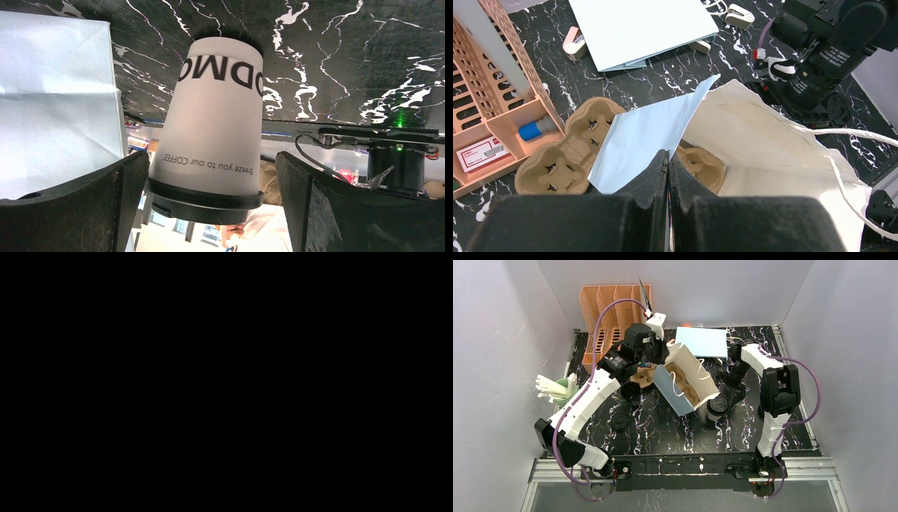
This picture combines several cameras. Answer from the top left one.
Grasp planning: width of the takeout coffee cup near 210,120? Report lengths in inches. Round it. 3
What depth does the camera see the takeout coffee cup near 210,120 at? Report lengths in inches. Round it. 5
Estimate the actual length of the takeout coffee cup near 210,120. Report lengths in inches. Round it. 5
